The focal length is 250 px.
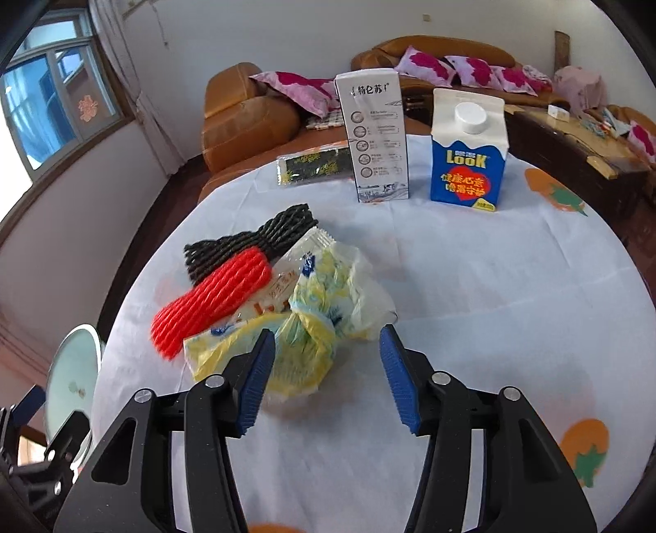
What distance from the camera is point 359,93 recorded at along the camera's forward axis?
0.169m

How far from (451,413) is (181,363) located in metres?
0.191

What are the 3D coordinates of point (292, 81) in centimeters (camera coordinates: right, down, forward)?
(-17.3, -100.3, 107.7)

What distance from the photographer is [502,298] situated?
0.150 metres

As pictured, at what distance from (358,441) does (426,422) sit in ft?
0.250

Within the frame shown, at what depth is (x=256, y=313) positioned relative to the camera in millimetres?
162

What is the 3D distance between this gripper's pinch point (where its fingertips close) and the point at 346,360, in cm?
3.4

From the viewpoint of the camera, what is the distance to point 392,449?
0.359ft

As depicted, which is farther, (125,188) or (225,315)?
(125,188)

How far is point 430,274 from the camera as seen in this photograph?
0.179 metres

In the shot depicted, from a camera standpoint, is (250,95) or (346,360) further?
(250,95)

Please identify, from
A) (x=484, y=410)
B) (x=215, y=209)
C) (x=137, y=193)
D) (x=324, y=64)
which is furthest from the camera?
(x=324, y=64)

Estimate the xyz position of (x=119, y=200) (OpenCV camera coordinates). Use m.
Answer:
(-1.474, -0.494, 1.326)

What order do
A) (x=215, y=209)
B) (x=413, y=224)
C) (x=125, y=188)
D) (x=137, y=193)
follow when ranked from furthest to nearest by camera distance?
1. (x=137, y=193)
2. (x=125, y=188)
3. (x=215, y=209)
4. (x=413, y=224)

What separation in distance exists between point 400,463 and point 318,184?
0.918 ft

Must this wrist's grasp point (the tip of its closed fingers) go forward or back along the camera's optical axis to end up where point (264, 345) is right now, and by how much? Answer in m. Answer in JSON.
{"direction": "back", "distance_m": 0.026}

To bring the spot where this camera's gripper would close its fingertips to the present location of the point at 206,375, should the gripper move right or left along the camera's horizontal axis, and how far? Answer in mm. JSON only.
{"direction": "left", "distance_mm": 65}

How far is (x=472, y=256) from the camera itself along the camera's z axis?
0.179 m

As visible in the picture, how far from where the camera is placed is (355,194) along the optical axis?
0.864 ft

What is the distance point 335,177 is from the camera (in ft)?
0.941

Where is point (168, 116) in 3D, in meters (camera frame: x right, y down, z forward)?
(-1.500, -1.464, 1.763)

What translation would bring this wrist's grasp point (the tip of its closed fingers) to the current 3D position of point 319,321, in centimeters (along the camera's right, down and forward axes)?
(-0.4, -0.9, 0.1)

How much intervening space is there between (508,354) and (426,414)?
0.107 m

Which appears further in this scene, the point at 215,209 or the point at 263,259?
the point at 215,209

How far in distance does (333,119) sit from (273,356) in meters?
1.263

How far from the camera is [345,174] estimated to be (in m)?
0.285

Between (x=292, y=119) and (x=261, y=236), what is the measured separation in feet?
3.624
